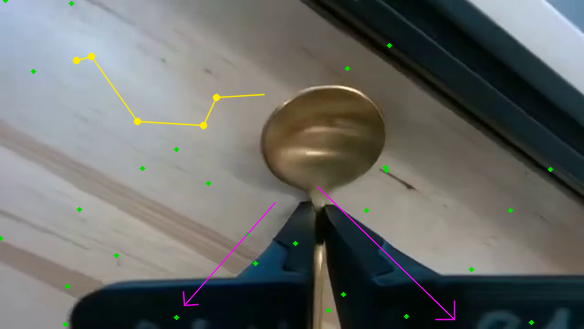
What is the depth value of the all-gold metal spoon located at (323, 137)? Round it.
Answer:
10 cm
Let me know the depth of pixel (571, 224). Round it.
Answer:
12 cm
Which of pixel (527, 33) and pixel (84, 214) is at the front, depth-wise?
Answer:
Pixel (527, 33)
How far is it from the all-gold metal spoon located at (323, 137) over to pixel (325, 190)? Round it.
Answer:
2 cm
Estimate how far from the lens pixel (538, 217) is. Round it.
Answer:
12 cm
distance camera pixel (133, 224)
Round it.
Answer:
11 cm
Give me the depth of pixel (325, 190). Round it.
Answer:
11 cm
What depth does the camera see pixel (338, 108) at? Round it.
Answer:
10 cm
